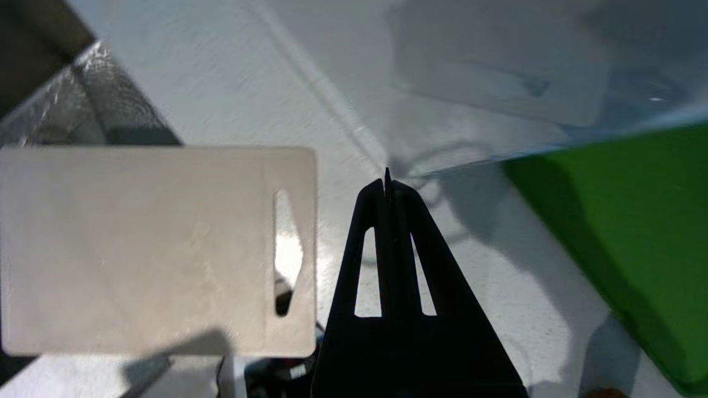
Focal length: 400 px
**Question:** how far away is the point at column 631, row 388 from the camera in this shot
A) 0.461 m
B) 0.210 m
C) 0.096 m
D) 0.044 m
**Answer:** A) 0.461 m

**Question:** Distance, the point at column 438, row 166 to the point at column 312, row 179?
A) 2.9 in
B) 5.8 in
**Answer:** B) 5.8 in

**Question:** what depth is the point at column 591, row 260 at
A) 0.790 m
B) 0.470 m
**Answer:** B) 0.470 m

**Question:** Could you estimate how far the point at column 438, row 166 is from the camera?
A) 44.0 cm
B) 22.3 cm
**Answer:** A) 44.0 cm

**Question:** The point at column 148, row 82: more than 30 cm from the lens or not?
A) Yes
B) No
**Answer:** A) Yes

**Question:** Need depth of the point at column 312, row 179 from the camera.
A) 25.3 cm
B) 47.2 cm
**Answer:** B) 47.2 cm

